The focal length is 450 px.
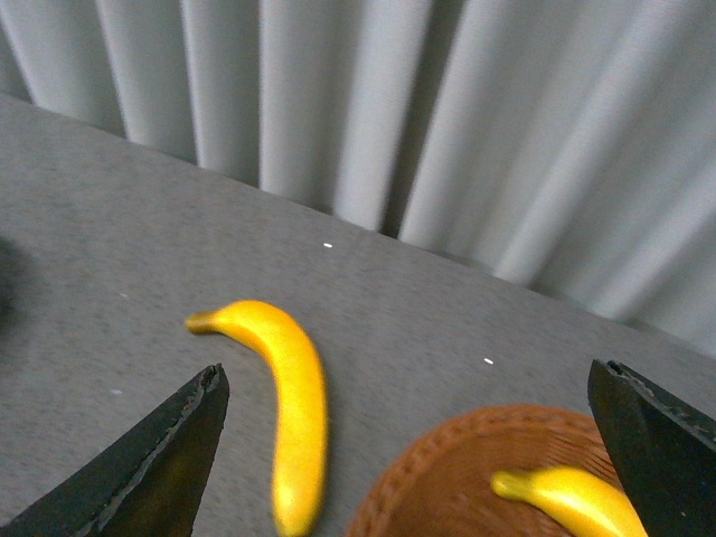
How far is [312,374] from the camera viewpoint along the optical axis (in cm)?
32.0

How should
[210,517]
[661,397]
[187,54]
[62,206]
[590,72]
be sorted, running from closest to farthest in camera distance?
[661,397] < [210,517] < [590,72] < [62,206] < [187,54]

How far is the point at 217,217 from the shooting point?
476mm

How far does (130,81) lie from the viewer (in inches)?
19.72

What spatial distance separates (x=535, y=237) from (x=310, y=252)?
0.229 m

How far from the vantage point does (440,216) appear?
0.483 meters

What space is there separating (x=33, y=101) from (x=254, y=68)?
0.327 meters

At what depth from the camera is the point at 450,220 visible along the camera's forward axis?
0.493m

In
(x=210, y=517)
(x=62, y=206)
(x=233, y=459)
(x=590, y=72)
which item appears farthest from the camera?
(x=62, y=206)

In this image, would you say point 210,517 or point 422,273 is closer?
point 210,517

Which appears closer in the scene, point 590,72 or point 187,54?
point 590,72

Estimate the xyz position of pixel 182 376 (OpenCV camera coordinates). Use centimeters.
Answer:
(-13.6, 7.9, 34.2)

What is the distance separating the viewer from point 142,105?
0.522m

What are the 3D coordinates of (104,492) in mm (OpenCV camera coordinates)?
(-36, 31, 63)

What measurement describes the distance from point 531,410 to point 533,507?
0.069m

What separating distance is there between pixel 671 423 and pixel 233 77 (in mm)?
491

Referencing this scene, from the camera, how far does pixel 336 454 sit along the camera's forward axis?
0.317m

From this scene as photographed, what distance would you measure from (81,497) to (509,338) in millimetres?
400

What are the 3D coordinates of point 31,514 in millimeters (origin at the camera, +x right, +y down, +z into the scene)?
(-44, 33, 60)

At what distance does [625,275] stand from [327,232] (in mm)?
315

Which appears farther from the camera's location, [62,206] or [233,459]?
[62,206]

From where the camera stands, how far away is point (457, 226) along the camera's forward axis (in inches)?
19.79

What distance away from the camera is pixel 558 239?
0.455m
